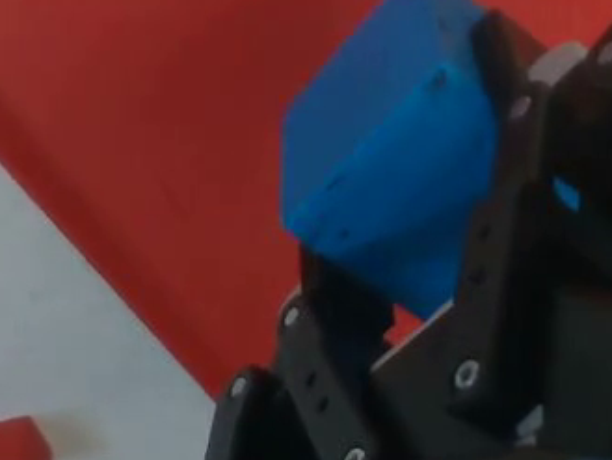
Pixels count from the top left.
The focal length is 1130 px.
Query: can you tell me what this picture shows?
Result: a black gripper is holding a blue block over a red surface, with a pale area and a bit of another red object at the lower left.
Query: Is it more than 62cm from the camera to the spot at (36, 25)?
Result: no
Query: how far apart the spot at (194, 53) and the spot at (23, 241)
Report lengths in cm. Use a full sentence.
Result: The segment joining the spot at (194, 53) and the spot at (23, 241) has a length of 10.6cm.
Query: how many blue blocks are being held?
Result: just one
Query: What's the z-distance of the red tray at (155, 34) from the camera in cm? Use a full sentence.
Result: The camera depth at the red tray at (155, 34) is 37.7cm.
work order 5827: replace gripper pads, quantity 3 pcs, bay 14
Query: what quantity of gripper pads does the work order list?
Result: the work order lists 3 pcs of gripper pads.
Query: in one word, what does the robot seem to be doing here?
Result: grasping
